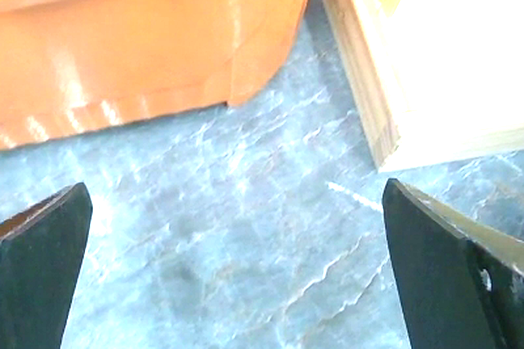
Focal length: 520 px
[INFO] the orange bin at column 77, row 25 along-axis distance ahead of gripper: 87 millimetres.
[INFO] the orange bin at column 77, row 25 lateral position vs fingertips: Left 66 millimetres.
